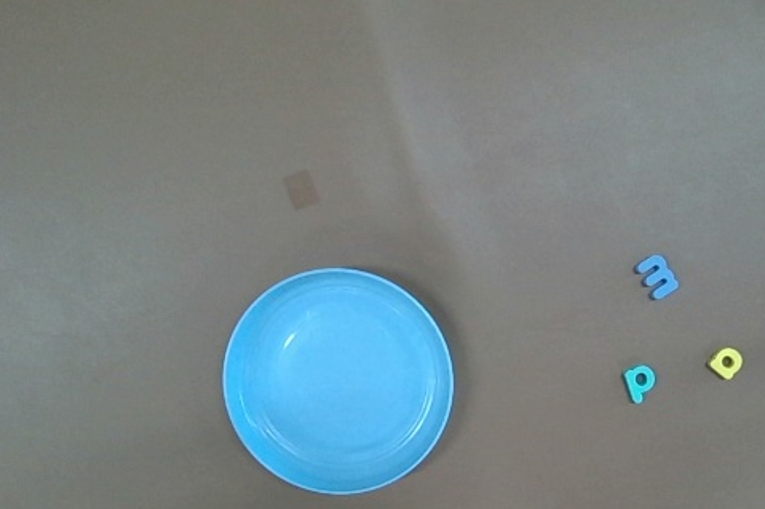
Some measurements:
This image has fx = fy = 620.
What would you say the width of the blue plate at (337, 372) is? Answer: roughly 0.196 m
